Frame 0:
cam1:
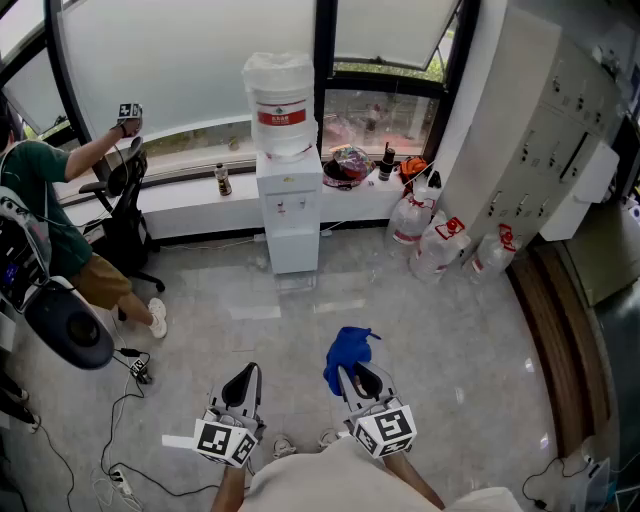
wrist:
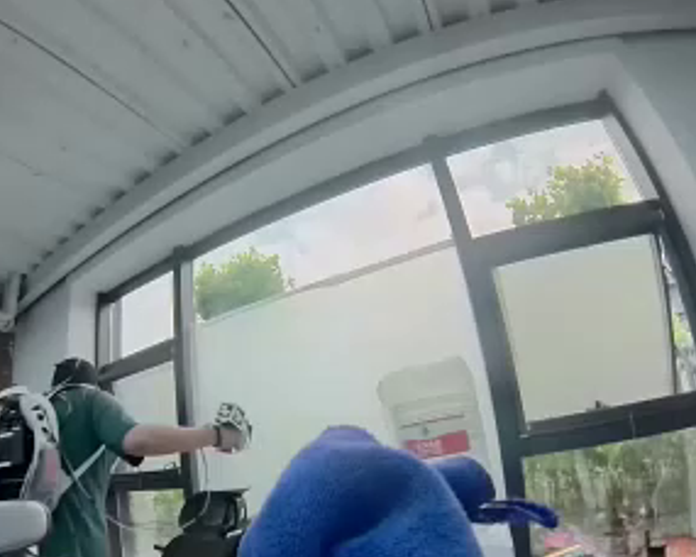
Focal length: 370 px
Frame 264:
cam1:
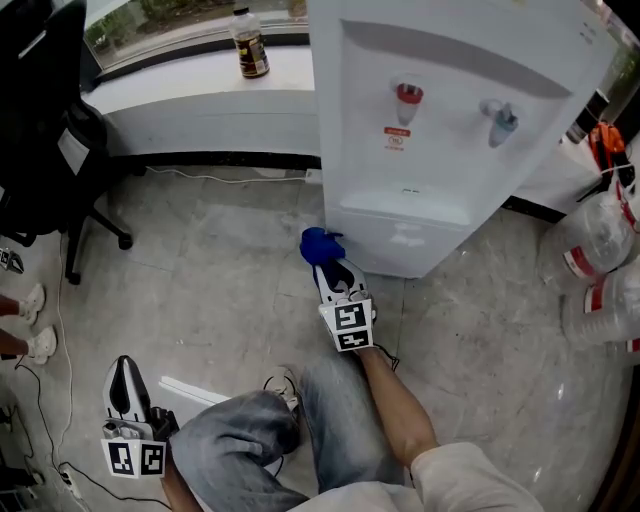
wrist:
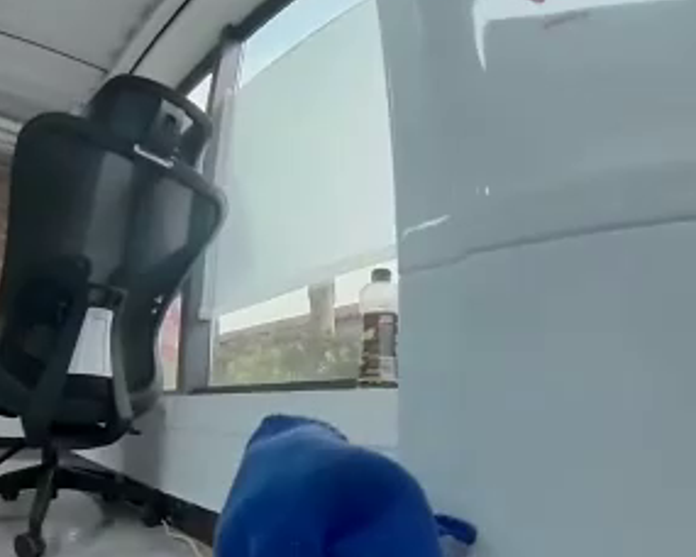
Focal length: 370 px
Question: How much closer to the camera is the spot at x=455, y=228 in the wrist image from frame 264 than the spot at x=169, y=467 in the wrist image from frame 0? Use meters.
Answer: 1.71 m

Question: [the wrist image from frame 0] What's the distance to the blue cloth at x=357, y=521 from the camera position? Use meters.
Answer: 0.09 m

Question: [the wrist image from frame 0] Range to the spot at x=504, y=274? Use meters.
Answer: 1.66 m

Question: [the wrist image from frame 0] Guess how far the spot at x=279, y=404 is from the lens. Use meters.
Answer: 1.81 m

